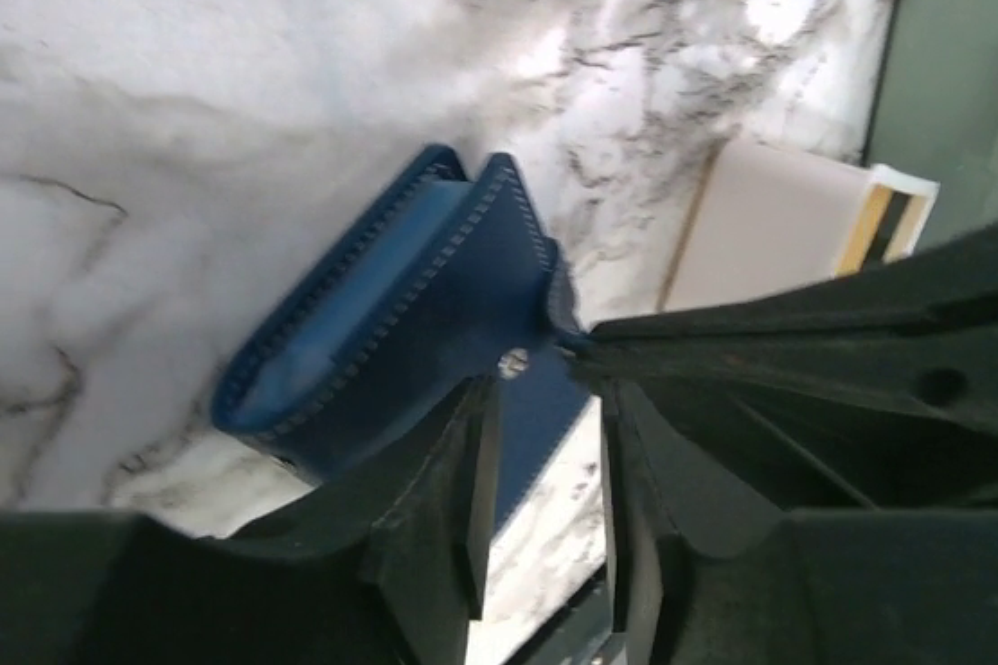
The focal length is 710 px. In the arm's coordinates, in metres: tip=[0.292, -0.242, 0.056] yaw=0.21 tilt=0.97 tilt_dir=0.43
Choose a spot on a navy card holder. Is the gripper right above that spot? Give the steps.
Navy card holder: pixel (441, 292)
Where the gripper would land: (470, 352)
Offset right in the picture ≈ -0.004 m
Offset up in the picture ≈ 0.019 m
Picture right, in the arm's axes = (cos(yaw), sin(yaw)) = (cos(0.21), sin(0.21)) = (0.978, 0.208)
Picture up, in the arm's axes = (-sin(yaw), cos(yaw)) = (-0.208, 0.978)
Move = offset right × picture right + offset up × picture up = -0.004 × (0.978, 0.208) + 0.019 × (-0.208, 0.978) = (-0.008, 0.018) m
Goal = tip + move = (0.292, -0.242) + (-0.008, 0.018) = (0.284, -0.224) m
Length of the move = √((-0.008)² + 0.018²) = 0.01970 m
Lined up (within 0.02 m)? 0.01970 < 0.02, so yes
